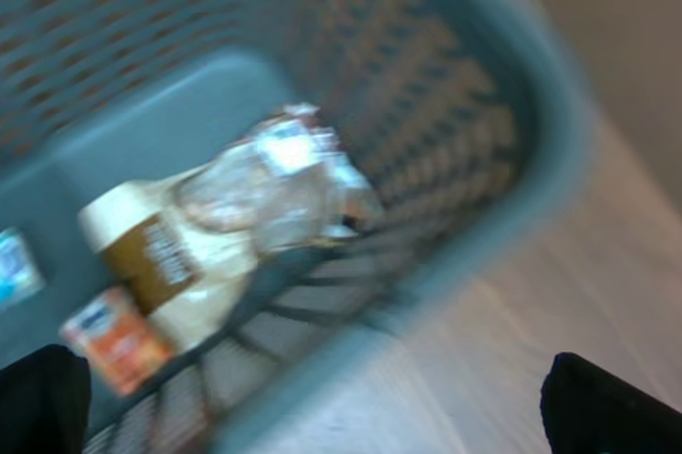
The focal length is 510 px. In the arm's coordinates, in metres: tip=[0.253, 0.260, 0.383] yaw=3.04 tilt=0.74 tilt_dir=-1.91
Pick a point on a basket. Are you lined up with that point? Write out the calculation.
Basket: at (51, 51)
Spot straight below the gripper: (220, 342)
Offset right in the picture ≈ -0.133 m
Offset up in the picture ≈ 0.200 m
Picture right, in the arm's axes = (cos(yaw), sin(yaw)) = (cos(3.04), sin(3.04)) = (-0.995, 0.101)
Picture up, in the arm's axes = (-sin(yaw), cos(yaw)) = (-0.101, -0.995)
Move = offset right * picture right + offset up * picture up = -0.133 * (-0.995, 0.101) + 0.200 * (-0.101, -0.995) = (0.112, -0.212) m
Target = tip + move = (0.253, 0.260) + (0.112, -0.212) = (0.365, 0.048) m
Distance to move = sqrt(0.112^2 + (-0.212)^2) = 0.240 m
Lined up (within 0.02 m)? 0.240 >= 0.02, so no
